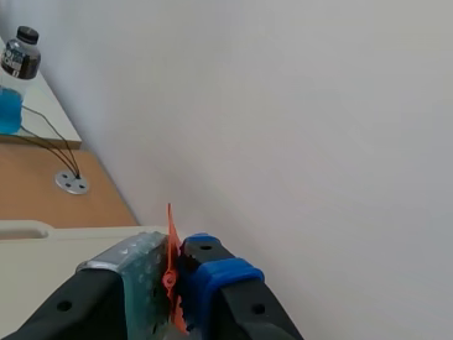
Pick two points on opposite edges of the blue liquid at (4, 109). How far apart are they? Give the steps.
Real size: about 9.2 cm
Opposite edges: (2, 133), (6, 88)
Size in pixels = sqrt((6 - 2)^2 + (133 - 88)^2) = 45 px
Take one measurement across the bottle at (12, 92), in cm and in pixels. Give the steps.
Real size: about 22.7 cm
Opposite edges: (2, 133), (28, 27)
Size in pixels = sqrt((28 - 2)^2 + (133 - 27)^2) = 109 px
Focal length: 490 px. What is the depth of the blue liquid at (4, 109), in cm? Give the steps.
Depth = focal length * real size / size in pixels = 490 * 9.2 / 45 = 100.2 cm
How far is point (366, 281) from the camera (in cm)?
67.7
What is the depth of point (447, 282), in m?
0.599
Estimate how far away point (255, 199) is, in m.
0.810
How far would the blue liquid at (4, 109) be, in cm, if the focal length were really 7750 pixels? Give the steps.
Depth = focal length * real size / size in pixels = 7750 * 9.2 / 45 = 1584.4 cm
